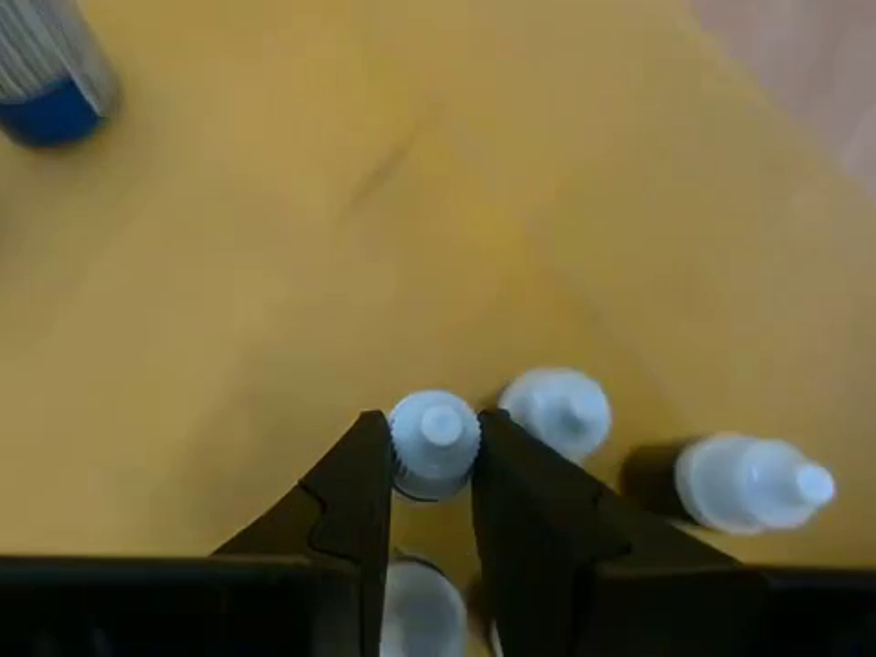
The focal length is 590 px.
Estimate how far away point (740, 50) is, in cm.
16.8
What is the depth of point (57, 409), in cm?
13.9
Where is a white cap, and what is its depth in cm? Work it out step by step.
Position in the image: (754, 490)
Opposite edges: (748, 533), (761, 439)
Apparent span = √((761 - 748)² + (533 - 439)²) = 95 px
Real span ≈ 1.6 cm
Distance = focal length × real span / apparent span = 590 × 1.6 / 95 = 9.9 cm
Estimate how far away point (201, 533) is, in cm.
13.2
